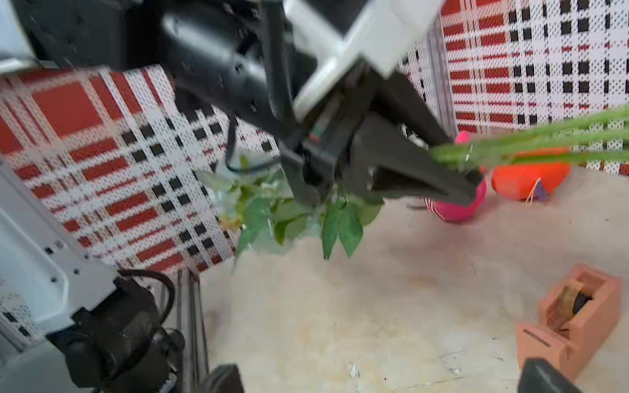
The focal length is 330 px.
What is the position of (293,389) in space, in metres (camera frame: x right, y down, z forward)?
(-0.022, 0.212, 0.394)

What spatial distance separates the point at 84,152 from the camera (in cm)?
68.0

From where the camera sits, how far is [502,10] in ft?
2.05

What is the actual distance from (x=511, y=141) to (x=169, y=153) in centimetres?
69.2

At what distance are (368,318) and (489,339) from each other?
15.9 cm

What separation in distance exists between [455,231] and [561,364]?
291 millimetres

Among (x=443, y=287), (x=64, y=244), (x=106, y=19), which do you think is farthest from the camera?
(x=443, y=287)

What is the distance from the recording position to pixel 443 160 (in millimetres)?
180

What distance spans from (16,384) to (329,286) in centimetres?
53.4

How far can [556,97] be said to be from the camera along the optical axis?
23.11 inches

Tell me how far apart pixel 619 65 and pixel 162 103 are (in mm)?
820

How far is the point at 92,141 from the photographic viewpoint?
679 millimetres

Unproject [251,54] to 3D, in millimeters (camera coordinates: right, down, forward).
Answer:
(-35, -79, 209)

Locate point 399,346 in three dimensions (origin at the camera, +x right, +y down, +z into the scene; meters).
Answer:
(0.104, 0.171, 0.382)

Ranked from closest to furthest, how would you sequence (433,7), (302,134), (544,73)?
(433,7) < (302,134) < (544,73)

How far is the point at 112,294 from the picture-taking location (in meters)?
0.42

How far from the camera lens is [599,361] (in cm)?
27.1

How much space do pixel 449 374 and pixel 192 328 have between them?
40.9cm

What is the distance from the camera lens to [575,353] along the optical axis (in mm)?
261

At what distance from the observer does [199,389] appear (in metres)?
0.10

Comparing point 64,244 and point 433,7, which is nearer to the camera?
point 433,7

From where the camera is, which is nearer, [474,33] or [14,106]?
[14,106]

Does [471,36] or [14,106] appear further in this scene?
[471,36]
